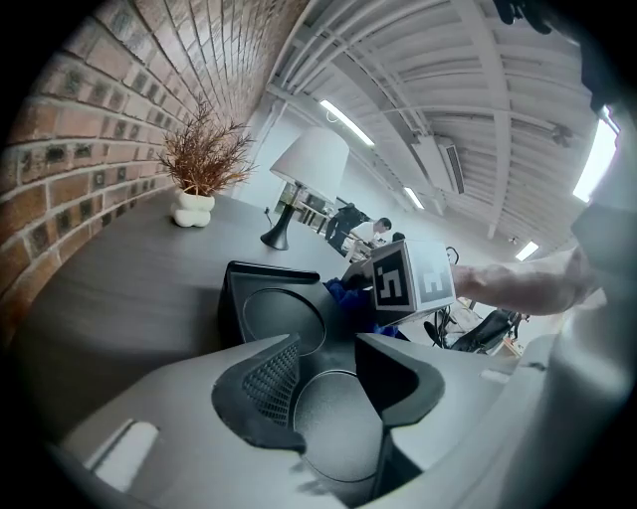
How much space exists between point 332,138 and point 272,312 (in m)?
0.416

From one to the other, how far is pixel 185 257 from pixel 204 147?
0.219 m

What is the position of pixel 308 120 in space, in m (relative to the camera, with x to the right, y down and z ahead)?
(-0.275, -2.770, 2.432)

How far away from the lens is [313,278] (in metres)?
0.226

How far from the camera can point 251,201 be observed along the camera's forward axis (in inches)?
123.67

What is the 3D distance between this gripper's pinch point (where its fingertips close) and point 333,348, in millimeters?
53

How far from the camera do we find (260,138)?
8.301 ft

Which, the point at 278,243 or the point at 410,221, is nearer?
the point at 278,243

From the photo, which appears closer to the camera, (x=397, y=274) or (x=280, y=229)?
(x=397, y=274)

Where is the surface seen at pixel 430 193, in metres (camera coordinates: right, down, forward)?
(2.785, -1.634, 3.199)

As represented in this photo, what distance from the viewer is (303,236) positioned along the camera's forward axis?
0.731 metres

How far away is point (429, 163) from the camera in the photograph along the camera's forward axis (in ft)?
7.188

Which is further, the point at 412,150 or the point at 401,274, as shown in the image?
the point at 412,150

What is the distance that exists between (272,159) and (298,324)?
368.7cm

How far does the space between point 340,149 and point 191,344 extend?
0.487 m

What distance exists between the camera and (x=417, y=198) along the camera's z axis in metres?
3.636

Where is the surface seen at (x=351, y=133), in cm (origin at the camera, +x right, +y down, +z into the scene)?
(66.3, -271.8, 273.4)

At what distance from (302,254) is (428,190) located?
163.65 inches

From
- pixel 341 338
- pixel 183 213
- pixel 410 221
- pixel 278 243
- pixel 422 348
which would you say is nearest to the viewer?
pixel 422 348

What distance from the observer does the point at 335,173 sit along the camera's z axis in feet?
1.216

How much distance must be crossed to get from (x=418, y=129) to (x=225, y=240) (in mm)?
2839

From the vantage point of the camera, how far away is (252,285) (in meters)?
0.154

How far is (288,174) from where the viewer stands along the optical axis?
1.077ft

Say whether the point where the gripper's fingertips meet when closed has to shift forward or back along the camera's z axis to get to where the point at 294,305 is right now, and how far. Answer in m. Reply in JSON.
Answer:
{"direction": "forward", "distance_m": 0.055}

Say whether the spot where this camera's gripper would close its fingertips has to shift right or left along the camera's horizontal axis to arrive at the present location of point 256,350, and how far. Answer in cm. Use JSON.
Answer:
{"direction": "left", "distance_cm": 4.8}

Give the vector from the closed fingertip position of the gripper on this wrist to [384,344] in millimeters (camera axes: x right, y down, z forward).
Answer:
(31, 1, -29)

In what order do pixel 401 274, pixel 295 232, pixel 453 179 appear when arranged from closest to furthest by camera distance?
pixel 401 274 → pixel 295 232 → pixel 453 179
